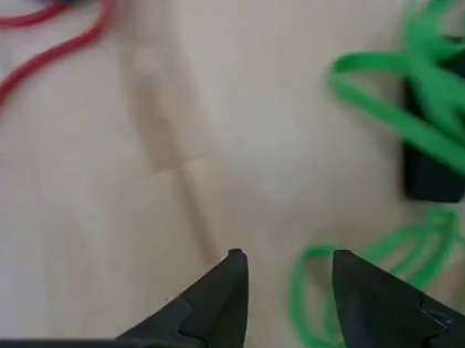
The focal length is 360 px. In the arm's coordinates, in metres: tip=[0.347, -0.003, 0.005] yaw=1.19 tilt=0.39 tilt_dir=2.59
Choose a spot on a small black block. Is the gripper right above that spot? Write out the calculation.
Small black block: at (434, 183)
Where the gripper would land: (286, 258)
Error right in the picture ~ 0.048 m
Error up in the picture ~ 0.025 m
Picture right, in the arm's axes = (cos(yaw), sin(yaw)) = (cos(1.19), sin(1.19)) = (0.372, 0.928)
Picture up, in the arm's axes = (-sin(yaw), cos(yaw)) = (-0.928, 0.372)
Move = error right * picture right + error up * picture up = 0.048 * (0.372, 0.928) + 0.025 * (-0.928, 0.372) = (-0.005, 0.054) m
Goal = tip + move = (0.347, -0.003) + (-0.005, 0.054) = (0.342, 0.051) m
Distance to move = sqrt((-0.005)**2 + 0.054**2) = 0.054 m
Lined up (within 0.02 m)? 0.054 >= 0.02, so no
